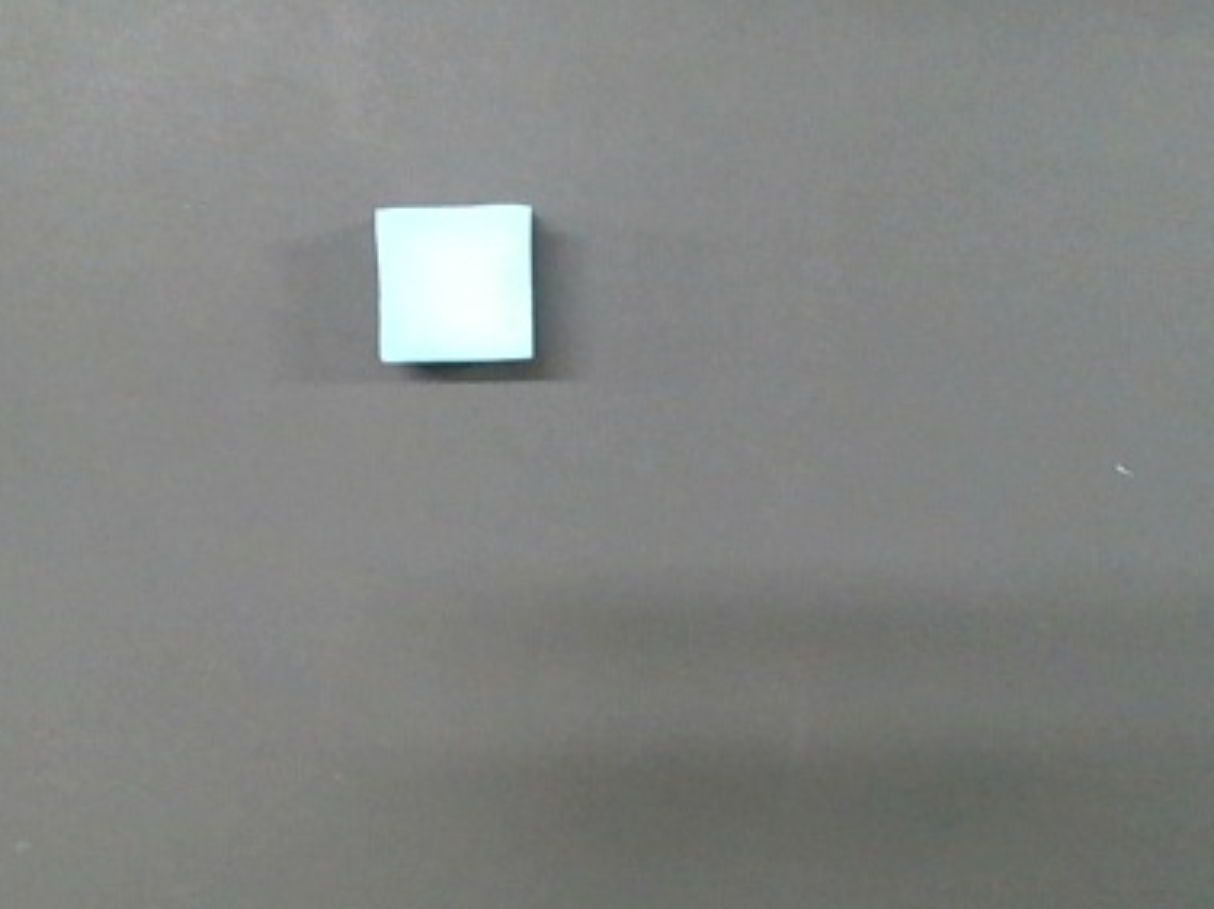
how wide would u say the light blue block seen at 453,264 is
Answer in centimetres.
It measures about 5.9cm.
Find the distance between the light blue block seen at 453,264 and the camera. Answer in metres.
About 0.484m from the camera.
